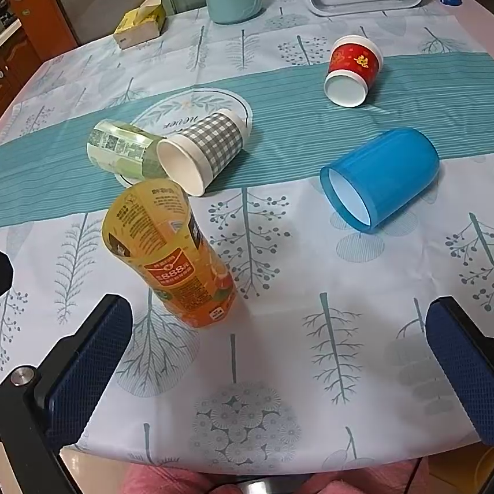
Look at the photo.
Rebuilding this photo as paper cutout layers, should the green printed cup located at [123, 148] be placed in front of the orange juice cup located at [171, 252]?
no
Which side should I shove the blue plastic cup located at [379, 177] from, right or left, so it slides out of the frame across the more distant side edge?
right
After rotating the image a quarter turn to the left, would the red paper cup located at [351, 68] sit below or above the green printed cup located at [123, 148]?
above
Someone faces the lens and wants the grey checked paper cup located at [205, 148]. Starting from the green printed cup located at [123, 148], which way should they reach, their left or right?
left
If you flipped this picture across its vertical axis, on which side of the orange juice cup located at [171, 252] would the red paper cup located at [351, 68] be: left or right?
left
